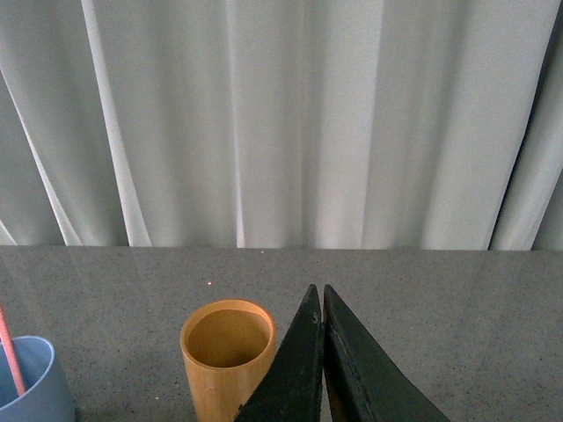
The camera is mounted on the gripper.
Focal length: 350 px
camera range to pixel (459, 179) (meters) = 0.563
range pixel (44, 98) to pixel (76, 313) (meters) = 0.316
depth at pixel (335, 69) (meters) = 0.483
